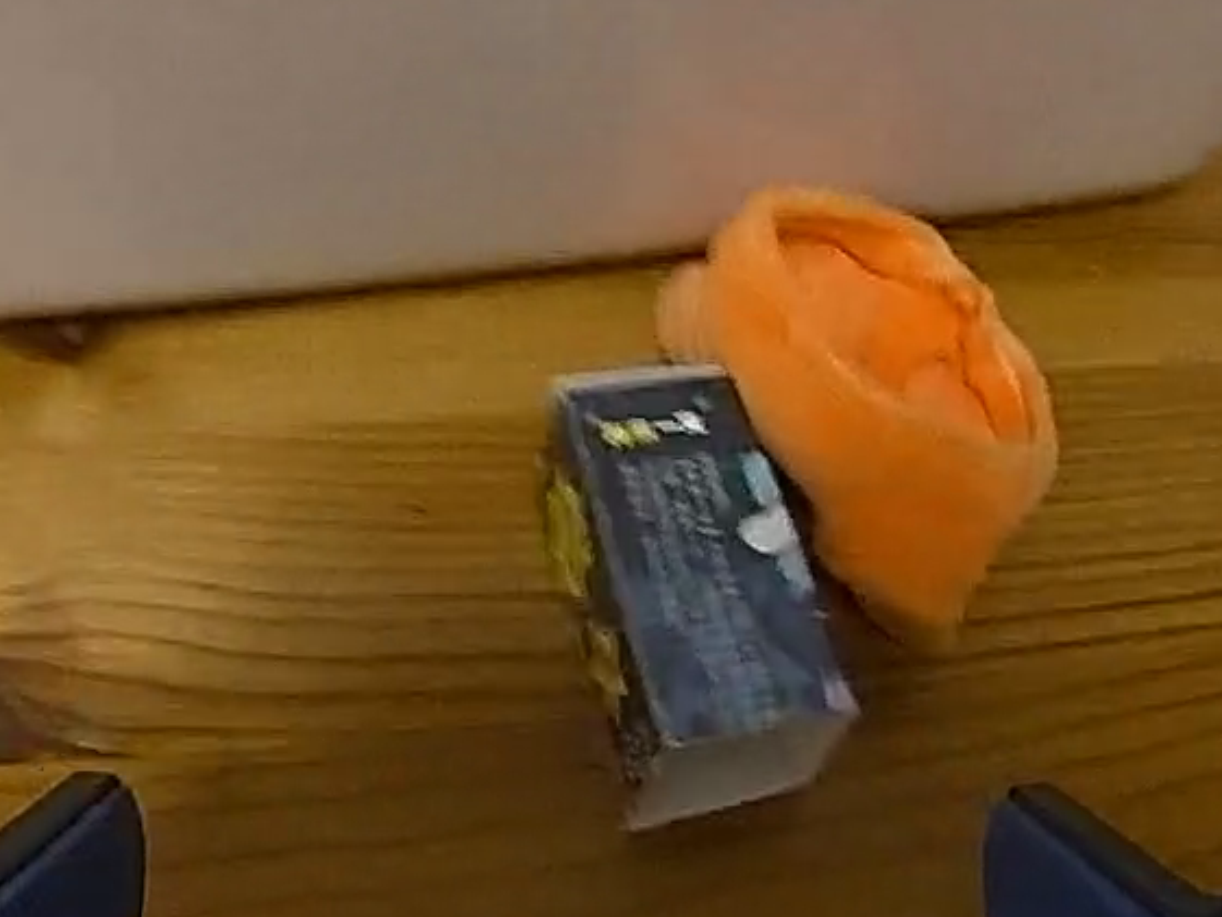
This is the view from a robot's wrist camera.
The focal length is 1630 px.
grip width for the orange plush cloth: 6 centimetres
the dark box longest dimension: 6 centimetres
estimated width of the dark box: 3 centimetres
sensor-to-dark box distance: 19 centimetres
